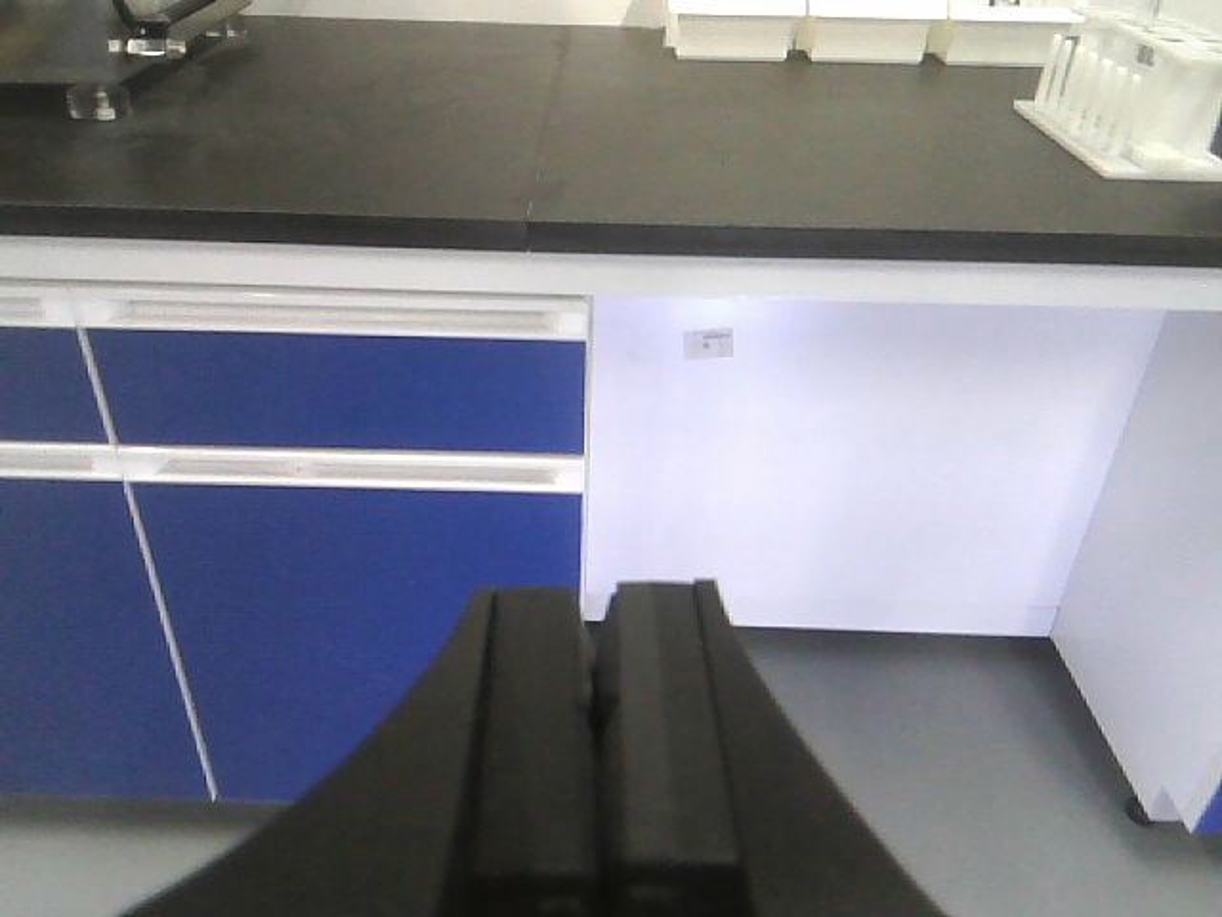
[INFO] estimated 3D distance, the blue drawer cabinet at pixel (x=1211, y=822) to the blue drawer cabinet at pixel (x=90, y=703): 46.3 in.
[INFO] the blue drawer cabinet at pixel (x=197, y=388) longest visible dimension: 15.1 in.
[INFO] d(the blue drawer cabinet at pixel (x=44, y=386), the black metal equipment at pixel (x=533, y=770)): 31.8 in.
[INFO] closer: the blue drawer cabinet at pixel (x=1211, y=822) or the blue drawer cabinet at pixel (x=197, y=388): The blue drawer cabinet at pixel (x=197, y=388).
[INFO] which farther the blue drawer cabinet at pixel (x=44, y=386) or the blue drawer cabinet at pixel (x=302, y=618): The blue drawer cabinet at pixel (x=302, y=618).
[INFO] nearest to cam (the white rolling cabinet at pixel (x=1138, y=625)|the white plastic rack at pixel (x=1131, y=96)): The white plastic rack.
